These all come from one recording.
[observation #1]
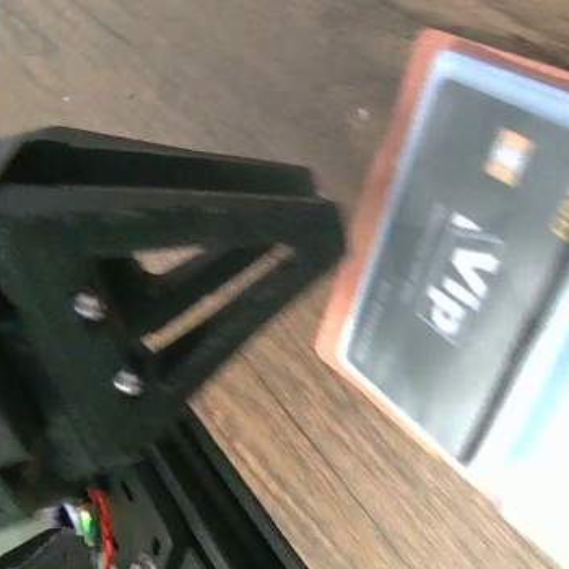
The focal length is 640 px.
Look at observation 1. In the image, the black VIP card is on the right.
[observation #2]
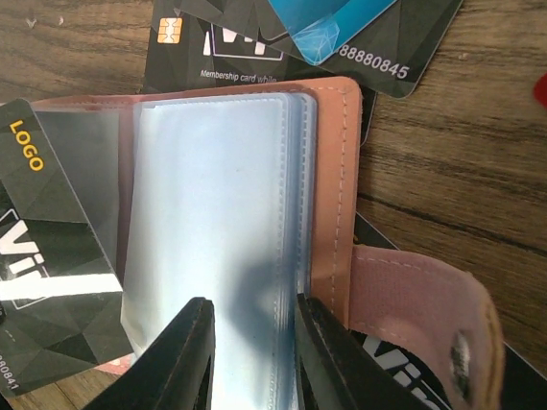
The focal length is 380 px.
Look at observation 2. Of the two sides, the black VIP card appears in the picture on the left.
